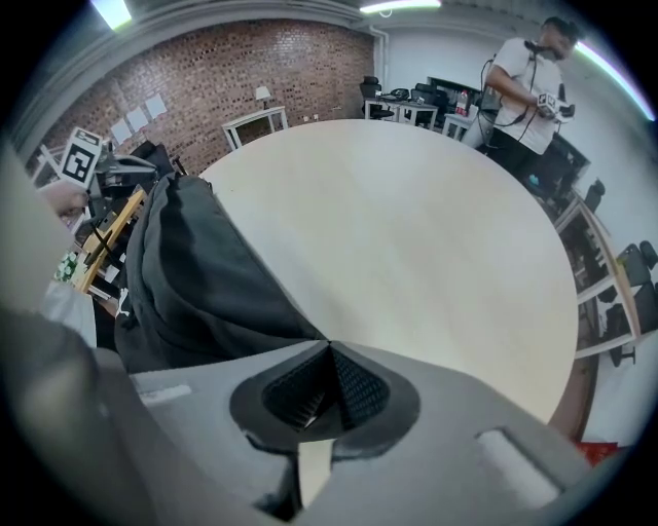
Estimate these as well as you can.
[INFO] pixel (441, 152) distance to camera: 0.34 metres
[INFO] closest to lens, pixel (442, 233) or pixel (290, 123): pixel (442, 233)
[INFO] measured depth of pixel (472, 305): 0.14 metres
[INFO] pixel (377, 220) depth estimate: 0.20 metres
